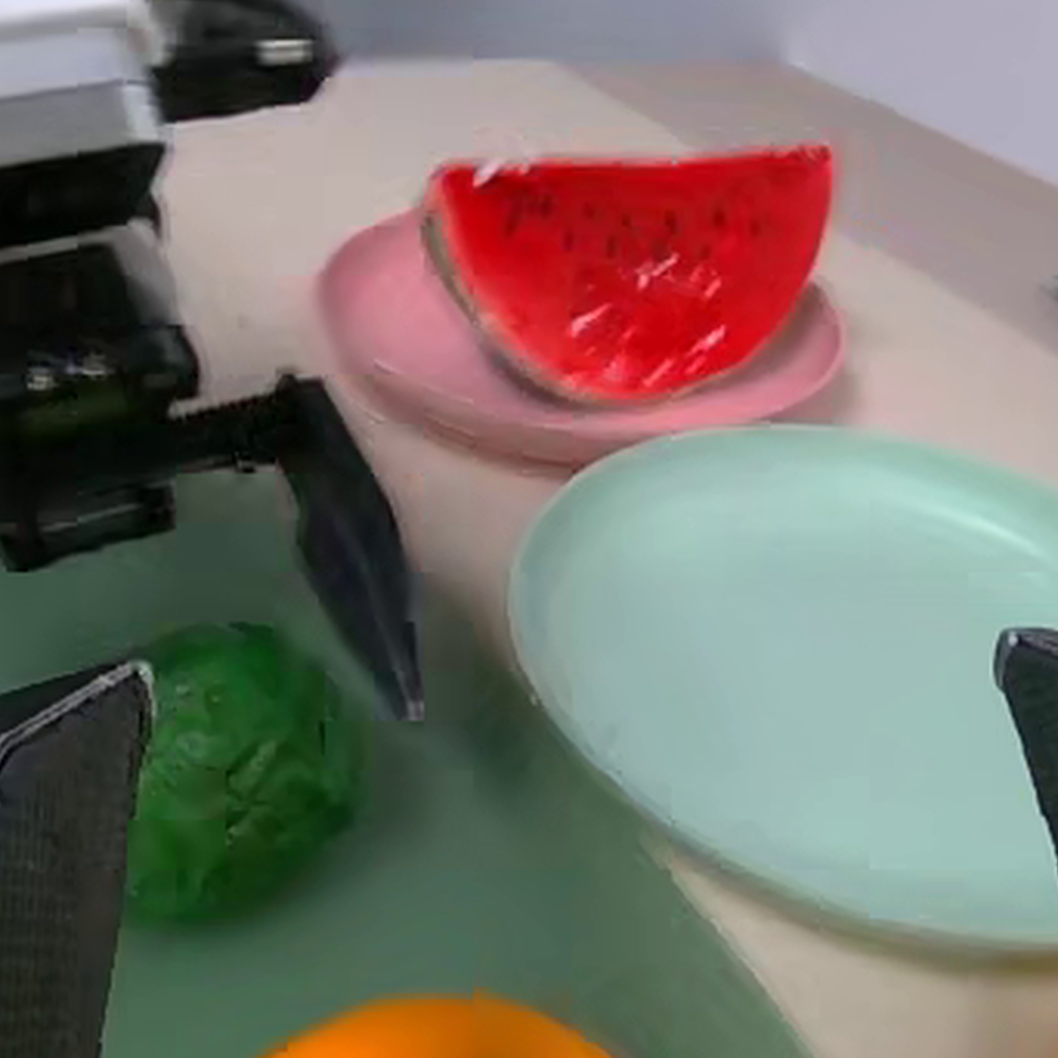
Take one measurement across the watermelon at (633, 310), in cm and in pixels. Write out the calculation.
Physical span ≈ 8.0 cm
Edges: (626, 162), (638, 400)
Apparent span = sqrt((638 - 626)^2 + (400 - 162)^2) = 238 px
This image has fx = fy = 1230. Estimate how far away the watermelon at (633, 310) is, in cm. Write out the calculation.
Distance from the camera = focal length * physical span / apparent span = 1230 * 8.0 / 238 = 41.3 cm
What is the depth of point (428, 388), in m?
0.410
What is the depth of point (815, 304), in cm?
49.2
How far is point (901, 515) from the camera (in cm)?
39.8
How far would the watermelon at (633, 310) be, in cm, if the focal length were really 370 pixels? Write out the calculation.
Distance from the camera = focal length * physical span / apparent span = 370 * 8.0 / 238 = 12.4 cm
